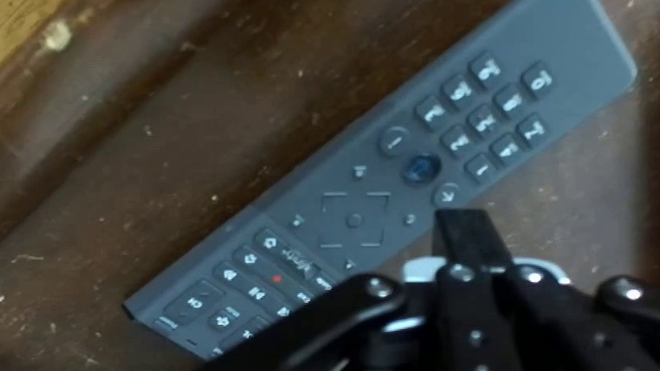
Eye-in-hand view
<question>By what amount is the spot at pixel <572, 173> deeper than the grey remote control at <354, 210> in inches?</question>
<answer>~1.3 inches</answer>
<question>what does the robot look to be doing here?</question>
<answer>Probably reaching to pick something up</answer>
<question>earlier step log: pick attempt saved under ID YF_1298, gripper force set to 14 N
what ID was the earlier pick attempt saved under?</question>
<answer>YF_1298</answer>
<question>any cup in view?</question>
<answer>No, no cup visible</answer>
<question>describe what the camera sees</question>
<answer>A grey remote control lies diagonally on a worn brown surface, with a black gripper reaching in from the bottom right.</answer>
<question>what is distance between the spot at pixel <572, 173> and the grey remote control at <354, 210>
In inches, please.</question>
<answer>~3.5 inches</answer>
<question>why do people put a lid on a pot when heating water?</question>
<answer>It traps heat so the water boils faster.</answer>
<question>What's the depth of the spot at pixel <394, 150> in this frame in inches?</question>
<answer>~6.7 inches</answer>
